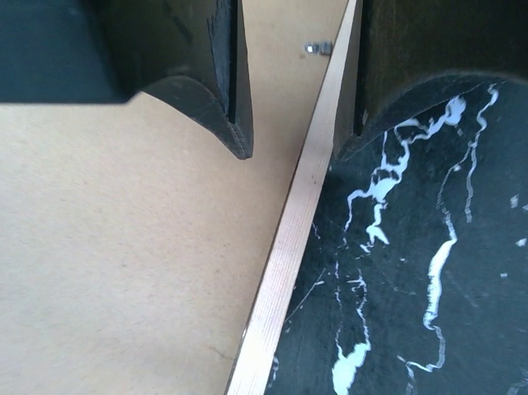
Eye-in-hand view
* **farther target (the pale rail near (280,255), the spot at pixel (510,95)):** the spot at pixel (510,95)
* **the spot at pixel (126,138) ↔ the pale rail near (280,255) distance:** 0.10 m
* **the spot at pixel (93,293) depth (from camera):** 0.17 m
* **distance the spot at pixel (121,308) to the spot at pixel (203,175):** 0.07 m
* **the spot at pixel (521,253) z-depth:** 0.19 m
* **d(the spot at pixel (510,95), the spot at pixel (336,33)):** 0.12 m
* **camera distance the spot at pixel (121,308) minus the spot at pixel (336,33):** -0.05 m
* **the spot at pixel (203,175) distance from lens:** 0.19 m
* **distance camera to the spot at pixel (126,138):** 0.19 m
